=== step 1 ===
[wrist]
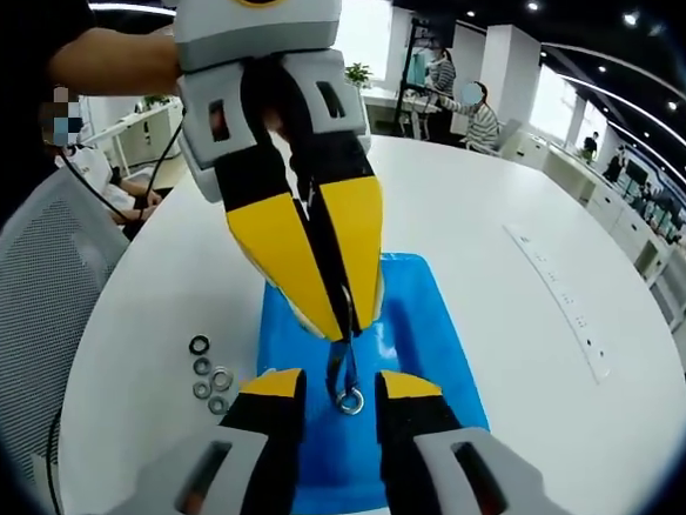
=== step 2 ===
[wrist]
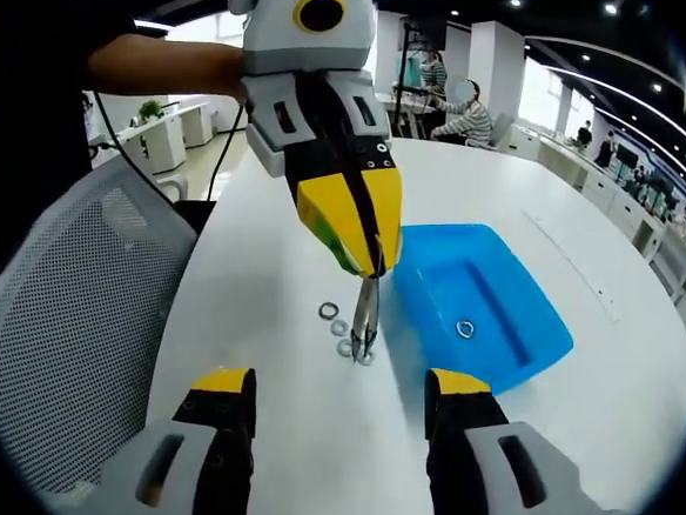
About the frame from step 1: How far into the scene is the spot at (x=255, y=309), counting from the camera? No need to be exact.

21 centimeters, roughly.

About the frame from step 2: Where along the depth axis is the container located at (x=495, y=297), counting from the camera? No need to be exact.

That's 23 centimeters.

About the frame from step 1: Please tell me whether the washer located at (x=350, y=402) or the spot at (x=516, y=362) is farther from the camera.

That would be the spot at (x=516, y=362).

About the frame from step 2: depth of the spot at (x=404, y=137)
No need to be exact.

Depth: 219 centimeters.

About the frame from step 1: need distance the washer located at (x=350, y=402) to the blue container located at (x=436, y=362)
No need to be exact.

Approximately 7 centimeters.

